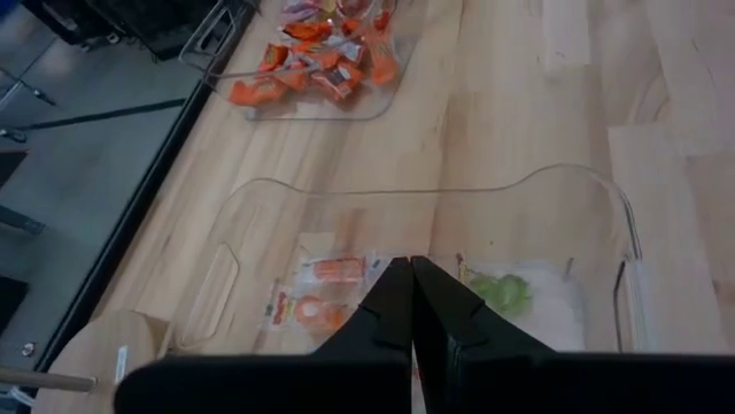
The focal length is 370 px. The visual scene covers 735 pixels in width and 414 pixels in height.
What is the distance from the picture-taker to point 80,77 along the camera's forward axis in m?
3.23

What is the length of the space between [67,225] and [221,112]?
2.20 meters

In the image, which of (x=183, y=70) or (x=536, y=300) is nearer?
(x=536, y=300)

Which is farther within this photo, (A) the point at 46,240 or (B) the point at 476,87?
(A) the point at 46,240

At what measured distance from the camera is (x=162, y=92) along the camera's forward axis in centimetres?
251.4

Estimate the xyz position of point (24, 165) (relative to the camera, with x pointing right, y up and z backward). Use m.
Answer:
(-2.572, 0.336, -2.740)

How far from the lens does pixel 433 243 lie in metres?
0.32

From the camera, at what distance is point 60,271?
1.92 metres

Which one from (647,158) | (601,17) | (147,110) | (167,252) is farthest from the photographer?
(147,110)

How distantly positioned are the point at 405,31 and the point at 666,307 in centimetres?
40.9

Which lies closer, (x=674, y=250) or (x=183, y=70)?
(x=674, y=250)

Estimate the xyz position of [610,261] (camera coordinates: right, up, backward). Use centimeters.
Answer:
(17.0, -3.6, -26.0)

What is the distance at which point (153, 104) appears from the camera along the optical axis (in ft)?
8.15

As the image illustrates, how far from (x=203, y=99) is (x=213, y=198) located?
0.701ft

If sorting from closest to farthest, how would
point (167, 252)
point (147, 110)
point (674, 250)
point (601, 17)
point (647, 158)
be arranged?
point (674, 250), point (647, 158), point (601, 17), point (167, 252), point (147, 110)

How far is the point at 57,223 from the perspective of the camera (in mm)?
2158

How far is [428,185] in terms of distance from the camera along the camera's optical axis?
1.141ft

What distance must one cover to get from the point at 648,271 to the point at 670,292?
0.02 metres

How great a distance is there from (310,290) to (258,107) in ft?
0.97

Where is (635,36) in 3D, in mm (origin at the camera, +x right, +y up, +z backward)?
(251, 164, -348)

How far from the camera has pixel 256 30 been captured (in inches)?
25.14

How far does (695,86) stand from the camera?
0.990ft

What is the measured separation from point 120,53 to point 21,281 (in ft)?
6.95
